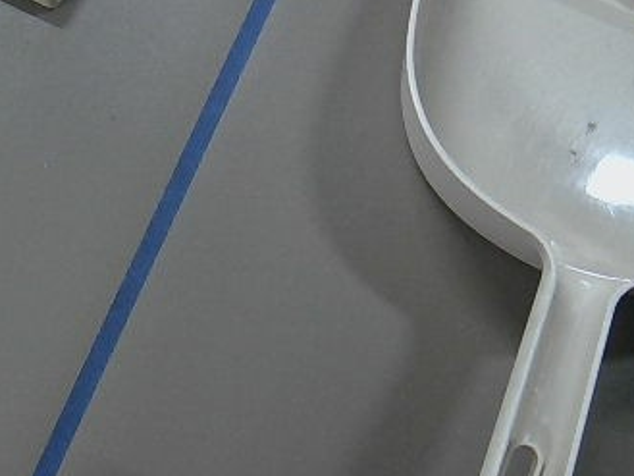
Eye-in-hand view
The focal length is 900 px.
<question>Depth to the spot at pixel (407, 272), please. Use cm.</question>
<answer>Maybe 43.2 centimeters.</answer>
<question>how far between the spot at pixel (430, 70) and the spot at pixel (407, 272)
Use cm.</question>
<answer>Estimated: 10.1 centimeters.</answer>
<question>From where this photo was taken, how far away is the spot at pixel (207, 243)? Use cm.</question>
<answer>That's 42.3 centimeters.</answer>
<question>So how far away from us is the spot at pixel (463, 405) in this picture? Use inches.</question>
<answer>I'd say 16.6 inches.</answer>
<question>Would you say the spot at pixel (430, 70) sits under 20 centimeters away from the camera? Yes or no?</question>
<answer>no</answer>
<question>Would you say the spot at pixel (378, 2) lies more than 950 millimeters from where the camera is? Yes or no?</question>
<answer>no</answer>
